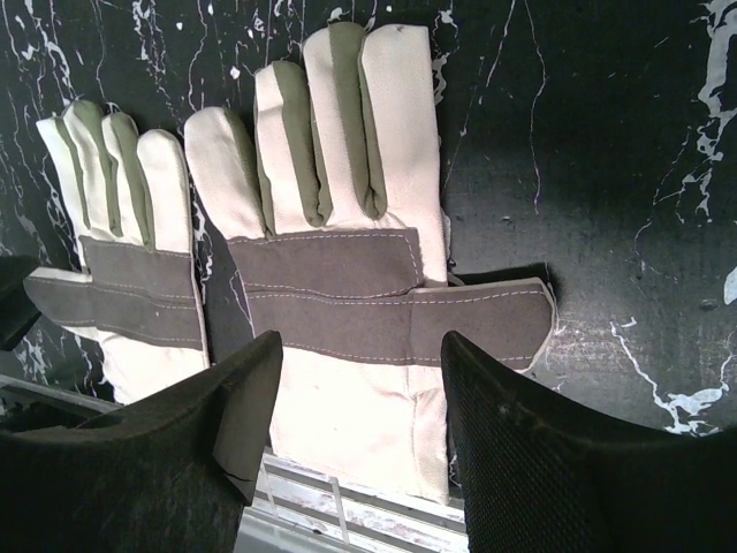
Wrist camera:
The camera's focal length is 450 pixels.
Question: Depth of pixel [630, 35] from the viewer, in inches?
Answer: 6.6

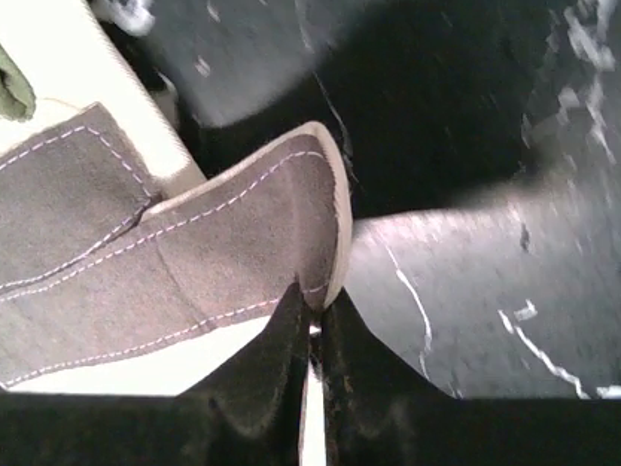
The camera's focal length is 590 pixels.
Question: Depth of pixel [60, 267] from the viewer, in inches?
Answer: 7.2

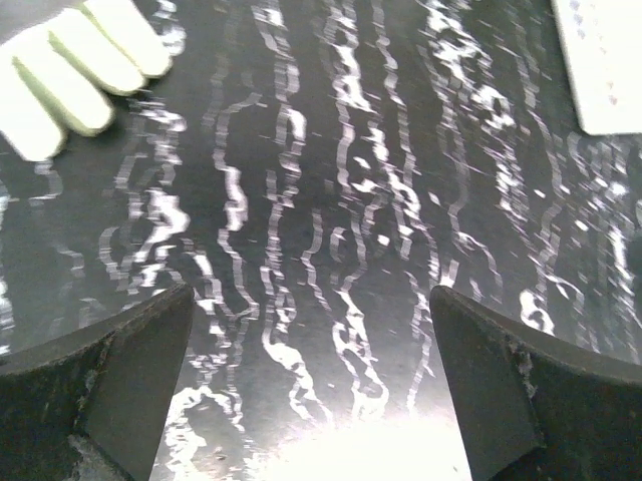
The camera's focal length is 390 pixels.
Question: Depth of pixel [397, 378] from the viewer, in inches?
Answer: 12.3

